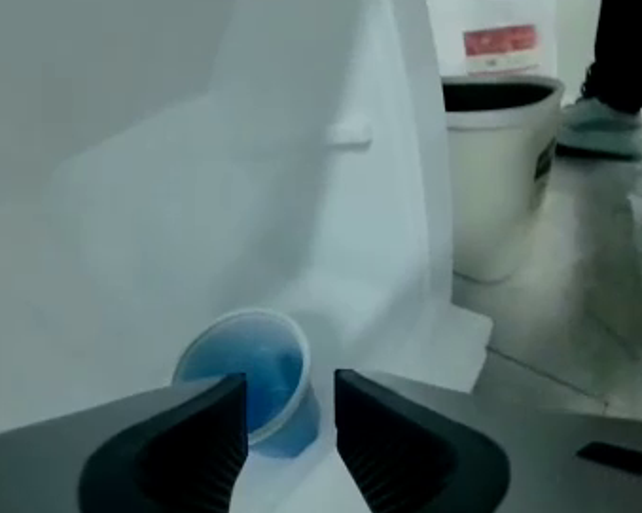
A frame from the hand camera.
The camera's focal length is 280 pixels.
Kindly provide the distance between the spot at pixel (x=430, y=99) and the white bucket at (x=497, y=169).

around 13.6 centimeters

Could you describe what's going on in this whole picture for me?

Two dark gripper jaws reach in from the bottom edge toward a translucent blue cup-like container standing against a smooth white surface. To the right, a white bucket sits on a tiled floor, with a person's shoe and dark trouser leg near the top corner. The whole image has a cool, bluish-green tint.

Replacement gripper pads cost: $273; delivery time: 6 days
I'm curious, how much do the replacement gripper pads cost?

$273

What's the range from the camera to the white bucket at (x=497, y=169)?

around 24.7 centimeters

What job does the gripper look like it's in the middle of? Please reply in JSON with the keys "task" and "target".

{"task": "apparently approaching a container, perhaps to pick it up", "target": "translucent blue cup-like container"}

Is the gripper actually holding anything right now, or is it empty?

Nothing; its jaws are open

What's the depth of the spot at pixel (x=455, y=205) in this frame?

around 29.1 centimeters

